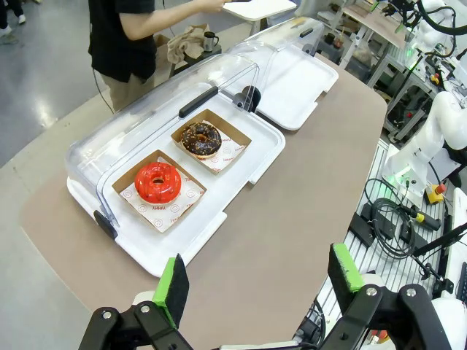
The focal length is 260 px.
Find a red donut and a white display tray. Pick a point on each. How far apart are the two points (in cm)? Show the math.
Red donut: at (157, 181), depth ≈ 51.2 cm
White display tray: at (149, 247), depth ≈ 45.9 cm
Offset across the image ≈ 12.0 cm
Depth offset = 51.2 - 45.9 = 5.3 cm
Straight-line distance = √(offset across the image² + depth offset²) = √(12.0² + 5.3²) = 13.1 cm
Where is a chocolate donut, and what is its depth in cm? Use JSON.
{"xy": [201, 140], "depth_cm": 59.3}
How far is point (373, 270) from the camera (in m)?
0.708
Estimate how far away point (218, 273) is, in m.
0.475
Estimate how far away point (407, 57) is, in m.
1.975
